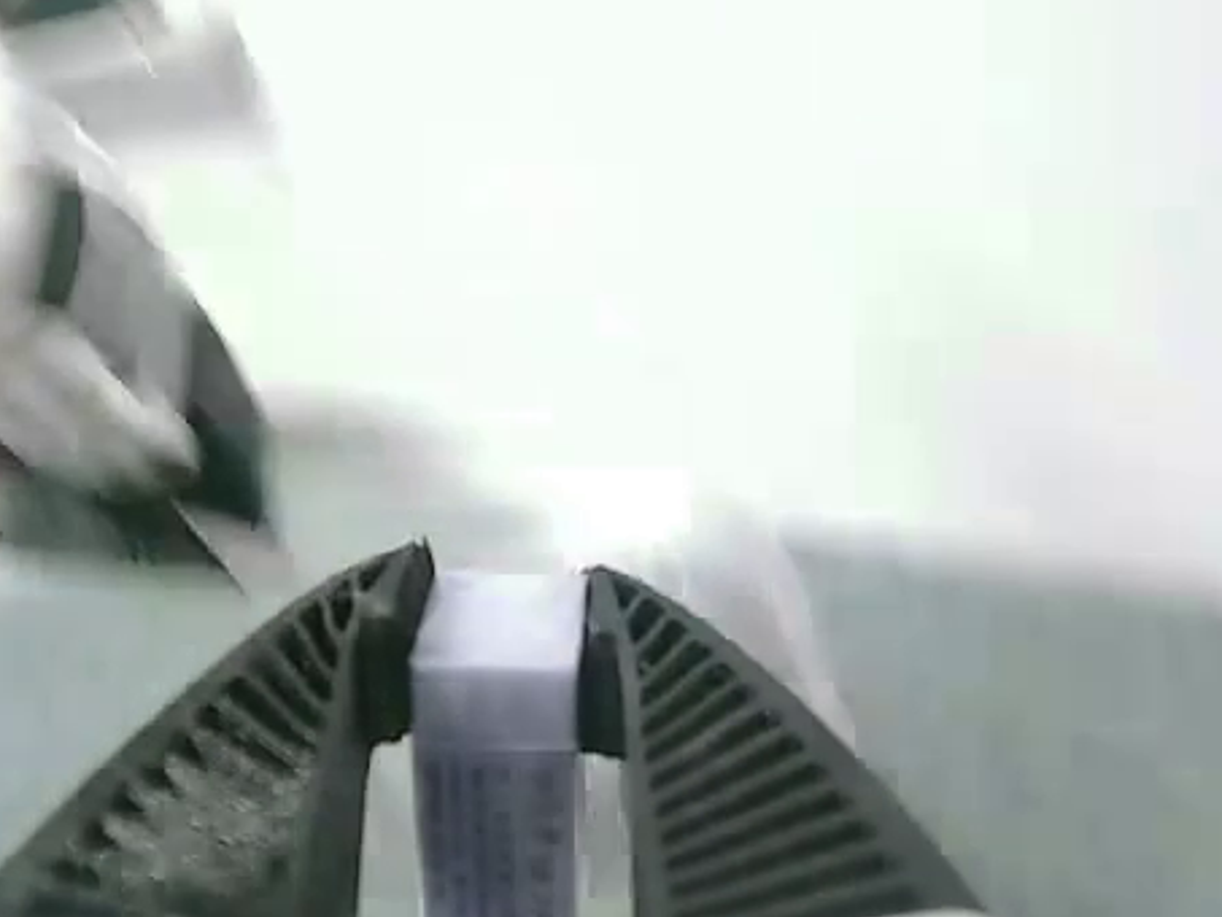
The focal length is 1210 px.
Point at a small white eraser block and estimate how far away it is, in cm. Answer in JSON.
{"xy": [497, 729], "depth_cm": 11.7}
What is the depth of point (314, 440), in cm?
78.6
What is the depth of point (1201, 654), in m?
0.47
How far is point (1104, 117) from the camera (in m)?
0.45
